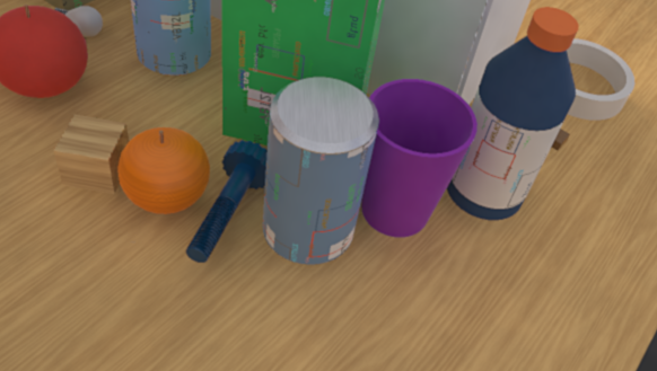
1. What's the depth to the bottle at (517, 117)? Spell it out.
forty-five centimetres
2. Length of the straight line joining the point at (251, 202) and the point at (607, 223)? Spell it out.
twenty-eight centimetres
3. Is the cube at (92, 153) further away from the camera than the can at (316, 168)?
yes
4. Which is the far one, the point at (607, 223) or the point at (282, 237)?
the point at (607, 223)
5. Estimate the distance from the camera to the point at (555, 170). Spell it out.
fifty-eight centimetres
6. how far away is the point at (326, 97) from the camera in this shot
Spell it out.
forty-two centimetres
7. Is the point at (37, 103) more than 20 centimetres from where the picture was taken?
yes
